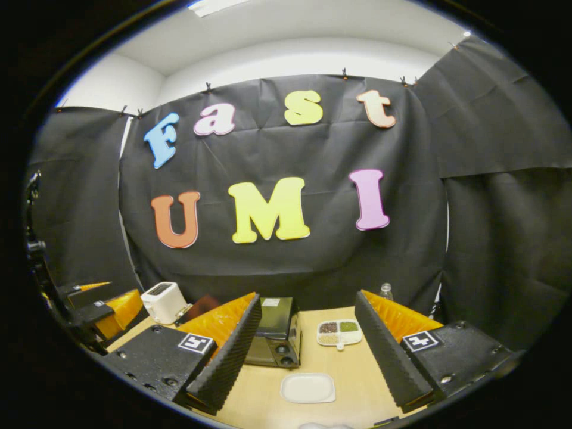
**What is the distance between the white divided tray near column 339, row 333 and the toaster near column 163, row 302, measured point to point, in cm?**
It's about 77.4 cm.

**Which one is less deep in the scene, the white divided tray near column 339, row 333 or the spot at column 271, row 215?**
The closer one is the white divided tray near column 339, row 333.

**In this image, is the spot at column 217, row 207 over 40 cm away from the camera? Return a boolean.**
True

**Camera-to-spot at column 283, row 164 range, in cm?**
I'd estimate 85.8 cm.

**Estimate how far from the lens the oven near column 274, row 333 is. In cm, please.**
Around 38.1 cm.

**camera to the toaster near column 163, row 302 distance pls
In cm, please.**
The depth is 65.0 cm.

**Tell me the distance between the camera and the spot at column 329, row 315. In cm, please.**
It's roughly 67.6 cm from the lens.

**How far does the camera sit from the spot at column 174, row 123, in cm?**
Maybe 85.1 cm.

